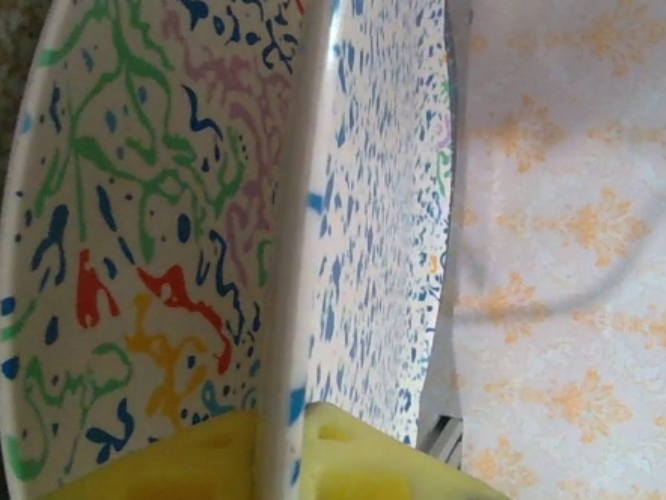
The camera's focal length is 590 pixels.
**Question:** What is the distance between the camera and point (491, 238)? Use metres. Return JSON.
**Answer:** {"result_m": 0.505}

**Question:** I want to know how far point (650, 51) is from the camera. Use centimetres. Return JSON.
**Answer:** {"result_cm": 43.9}

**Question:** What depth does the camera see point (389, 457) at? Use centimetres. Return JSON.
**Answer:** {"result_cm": 7.5}

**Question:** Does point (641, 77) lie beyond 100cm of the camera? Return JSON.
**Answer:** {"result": false}

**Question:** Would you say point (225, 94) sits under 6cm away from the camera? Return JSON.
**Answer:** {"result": false}

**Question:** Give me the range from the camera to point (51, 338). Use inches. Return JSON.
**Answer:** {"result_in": 3.6}

